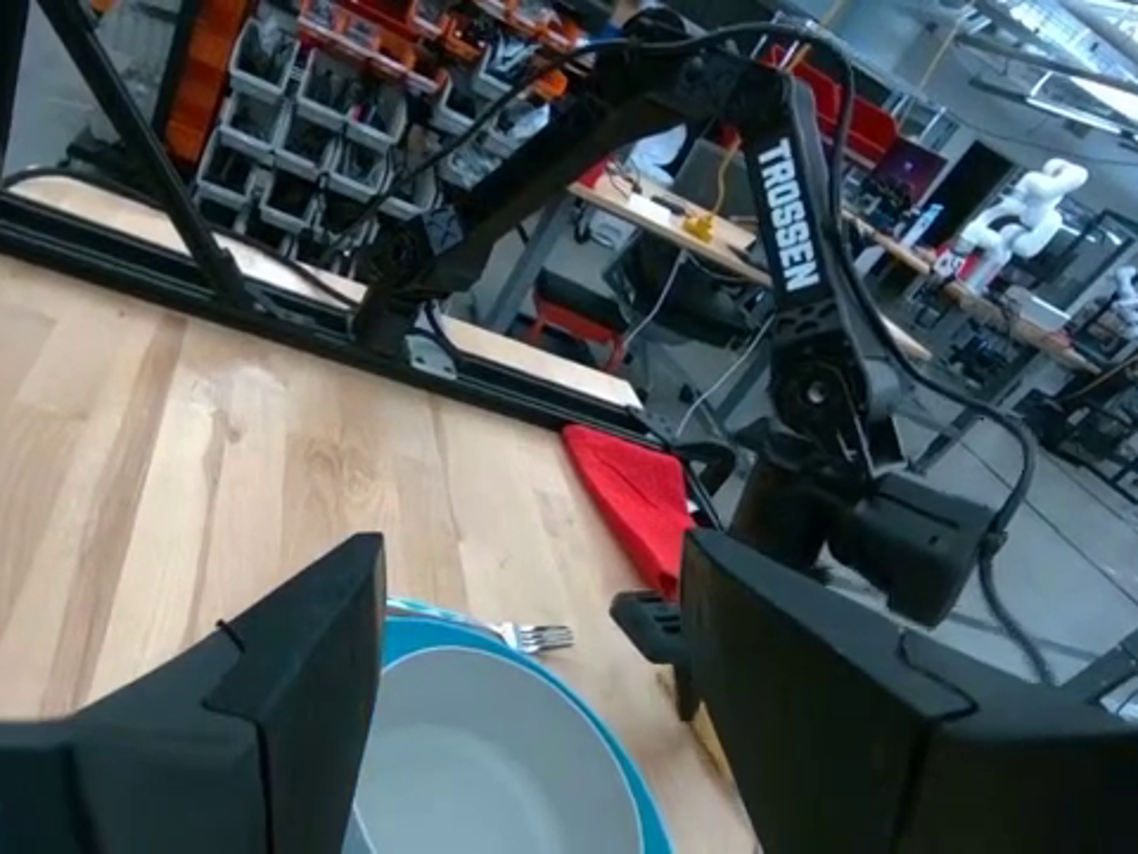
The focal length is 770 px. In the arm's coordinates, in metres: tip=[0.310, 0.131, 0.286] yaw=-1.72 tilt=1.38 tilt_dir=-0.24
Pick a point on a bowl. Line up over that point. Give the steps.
Bowl: at (496, 774)
Where the gripper would land: below the picture
Gap right in the picture: about 0.143 m
Gap up in the picture: about 0.177 m
Picture right, in the arm's axes = (cos(yaw), sin(yaw)) = (cos(-1.72), sin(-1.72)) = (-0.149, -0.989)
Picture up, in the arm's axes = (-sin(yaw), cos(yaw)) = (0.989, -0.149)
Move = gap right * picture right + gap up * picture up = 0.143 * (-0.149, -0.989) + 0.177 * (0.989, -0.149) = (0.154, -0.168) m
New position = tip + move = (0.310, 0.131) + (0.154, -0.168) = (0.464, -0.037) m
Length of the move = sqrt(0.154^2 + (-0.168)^2) = 0.228 m
Lined up already (within 0.02 m)? 0.228 >= 0.02, so no
